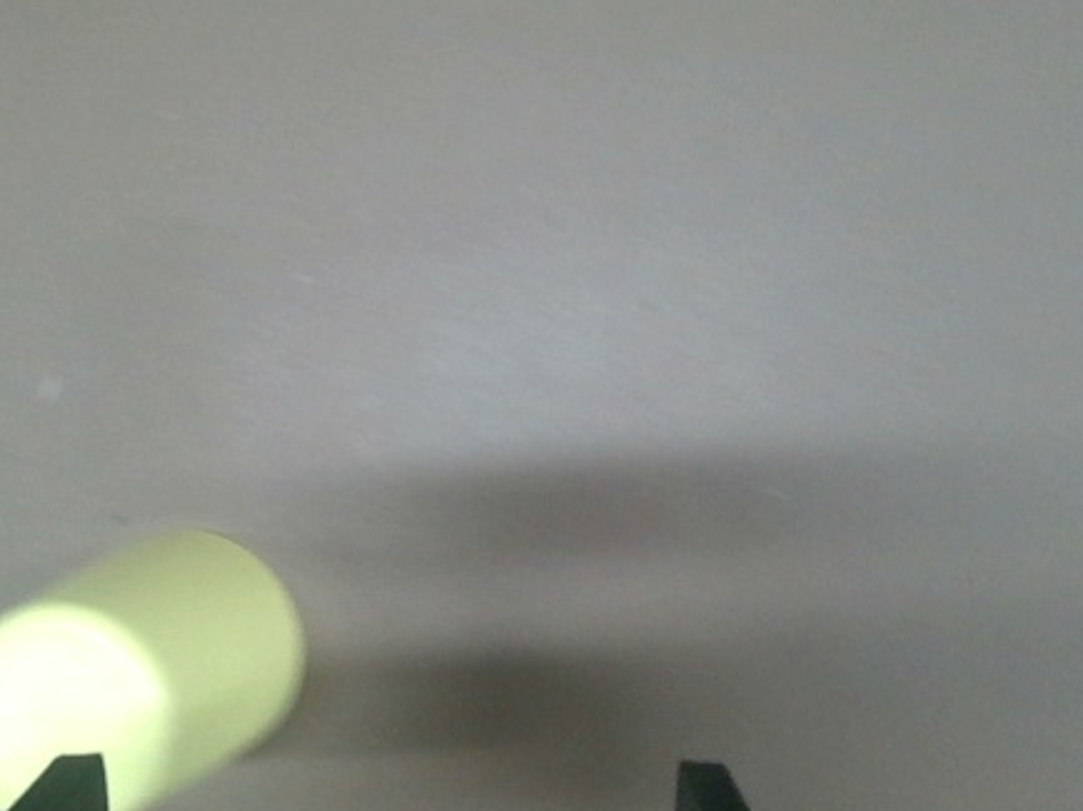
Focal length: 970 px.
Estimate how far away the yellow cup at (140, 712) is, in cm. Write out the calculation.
Physical size: about 5.9 cm
Edge pixels: (70, 579), (179, 787)
Size in the image = sqrt((179 - 70)^2 + (787 - 579)^2) = 235 px
Distance = focal length * physical size / size in the image = 970 * 5.9 / 235 = 24.4 cm
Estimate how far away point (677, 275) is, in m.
0.29
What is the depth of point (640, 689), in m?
0.30
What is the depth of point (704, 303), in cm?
29.3
